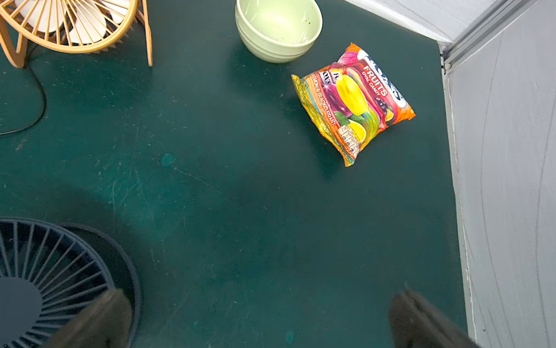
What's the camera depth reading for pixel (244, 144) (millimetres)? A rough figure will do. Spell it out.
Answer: Three hundred forty-five millimetres
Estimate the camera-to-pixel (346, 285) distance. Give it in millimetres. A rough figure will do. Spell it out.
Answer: Three hundred thirty millimetres
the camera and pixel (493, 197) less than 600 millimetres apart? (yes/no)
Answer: Yes
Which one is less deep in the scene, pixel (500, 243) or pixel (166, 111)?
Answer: Pixel (166, 111)
